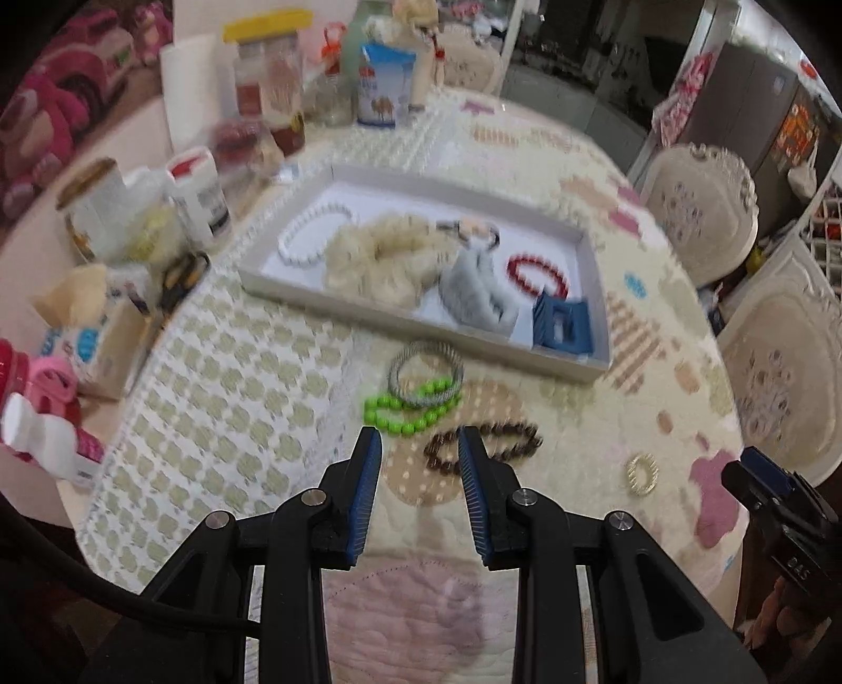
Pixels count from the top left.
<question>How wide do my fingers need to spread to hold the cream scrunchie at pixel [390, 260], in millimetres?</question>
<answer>Side to side, the width of the cream scrunchie at pixel [390, 260] is about 100 millimetres.</answer>
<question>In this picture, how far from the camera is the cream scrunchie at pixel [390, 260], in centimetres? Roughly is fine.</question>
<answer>The cream scrunchie at pixel [390, 260] is at a depth of 27 centimetres.</answer>
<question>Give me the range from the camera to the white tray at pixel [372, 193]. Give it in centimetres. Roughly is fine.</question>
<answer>The z-distance from the camera to the white tray at pixel [372, 193] is 37 centimetres.</answer>
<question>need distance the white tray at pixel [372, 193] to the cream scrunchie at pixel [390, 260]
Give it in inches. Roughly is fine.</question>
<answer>Between the white tray at pixel [372, 193] and the cream scrunchie at pixel [390, 260], the distance is 6 inches.</answer>
